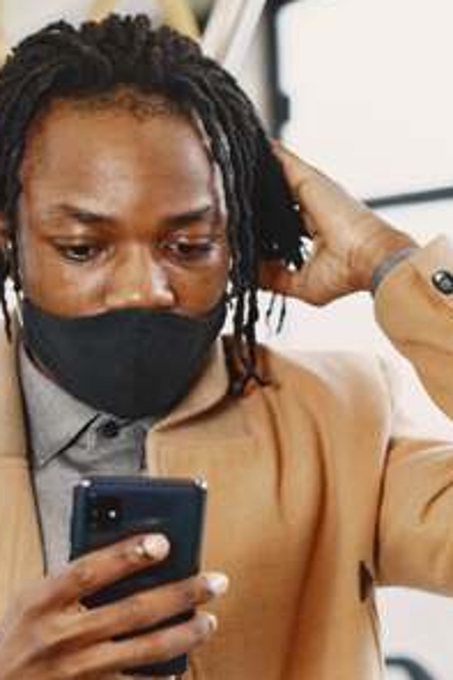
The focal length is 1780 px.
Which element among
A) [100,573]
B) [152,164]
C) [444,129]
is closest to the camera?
[100,573]

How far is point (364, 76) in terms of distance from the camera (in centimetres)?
382

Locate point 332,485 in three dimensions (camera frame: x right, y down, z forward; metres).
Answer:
(0.09, 0.12, 1.47)

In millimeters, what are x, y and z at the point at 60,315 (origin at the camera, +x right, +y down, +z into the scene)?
(-130, -19, 1386)

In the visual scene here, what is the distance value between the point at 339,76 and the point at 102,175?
8.61 ft

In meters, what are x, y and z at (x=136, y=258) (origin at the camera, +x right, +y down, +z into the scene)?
(-0.07, -0.06, 1.36)

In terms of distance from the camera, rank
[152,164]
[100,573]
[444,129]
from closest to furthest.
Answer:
[100,573] → [152,164] → [444,129]

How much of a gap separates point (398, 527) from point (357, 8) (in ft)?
8.13

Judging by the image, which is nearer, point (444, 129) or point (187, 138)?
point (187, 138)

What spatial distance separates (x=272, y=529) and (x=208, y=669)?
0.12 m

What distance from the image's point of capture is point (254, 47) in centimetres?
416

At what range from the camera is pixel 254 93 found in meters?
4.16

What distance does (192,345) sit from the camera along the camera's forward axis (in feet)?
4.56

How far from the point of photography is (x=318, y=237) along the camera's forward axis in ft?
5.03

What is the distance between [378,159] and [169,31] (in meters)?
2.23

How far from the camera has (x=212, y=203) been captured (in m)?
1.39

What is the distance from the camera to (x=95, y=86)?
4.74 feet

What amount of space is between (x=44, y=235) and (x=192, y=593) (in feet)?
1.14

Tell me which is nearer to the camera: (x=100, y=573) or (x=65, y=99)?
(x=100, y=573)

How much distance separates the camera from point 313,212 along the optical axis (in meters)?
1.53

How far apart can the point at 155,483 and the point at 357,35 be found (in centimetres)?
276

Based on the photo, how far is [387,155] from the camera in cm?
368

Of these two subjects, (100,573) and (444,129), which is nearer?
(100,573)
